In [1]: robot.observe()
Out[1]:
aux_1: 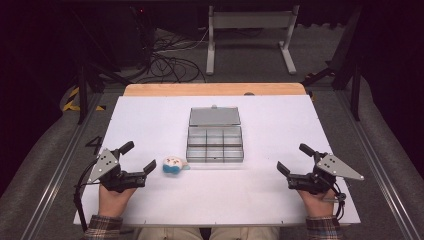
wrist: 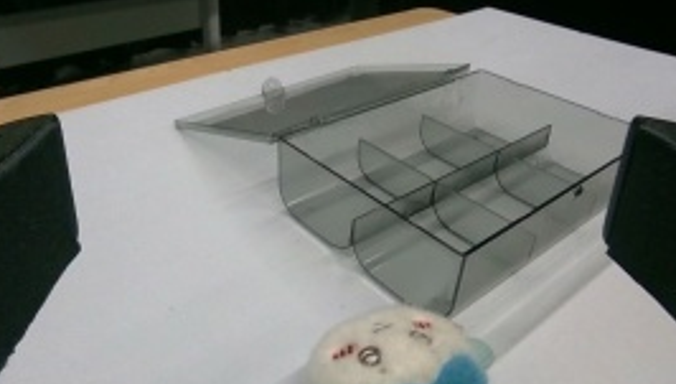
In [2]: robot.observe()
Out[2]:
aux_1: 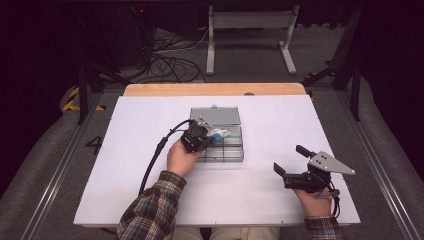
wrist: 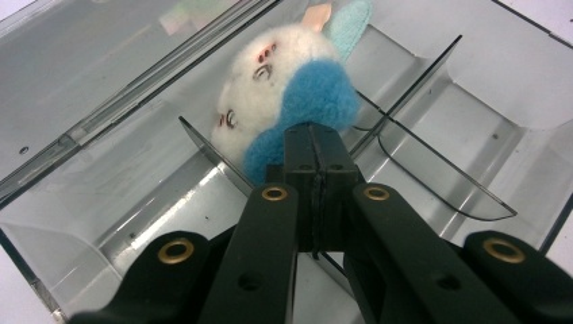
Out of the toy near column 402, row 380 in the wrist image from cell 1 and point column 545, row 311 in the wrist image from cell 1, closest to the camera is the toy near column 402, row 380 in the wrist image from cell 1.
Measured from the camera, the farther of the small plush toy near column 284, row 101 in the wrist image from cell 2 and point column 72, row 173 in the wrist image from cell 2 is point column 72, row 173 in the wrist image from cell 2.
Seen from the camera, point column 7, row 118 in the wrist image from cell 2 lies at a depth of 144 millimeters.
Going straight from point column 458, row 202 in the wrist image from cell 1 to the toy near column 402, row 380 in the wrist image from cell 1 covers 150 millimeters.
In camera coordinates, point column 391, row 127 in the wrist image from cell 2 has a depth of 142 millimeters.
